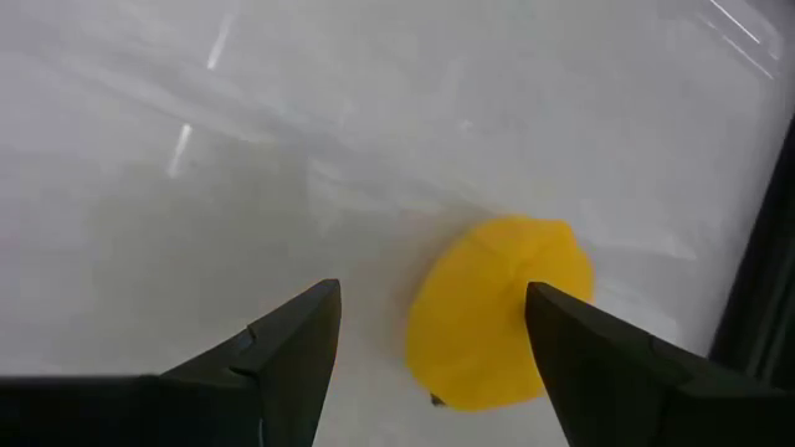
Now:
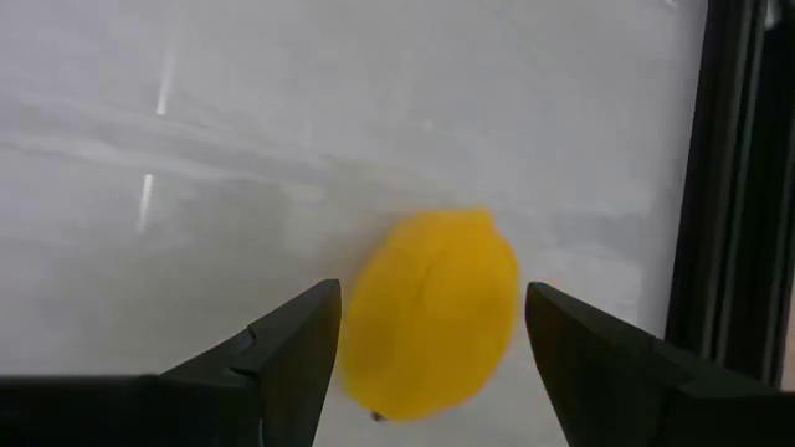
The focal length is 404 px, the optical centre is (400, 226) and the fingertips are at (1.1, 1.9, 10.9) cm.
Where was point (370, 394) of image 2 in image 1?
[433, 380]
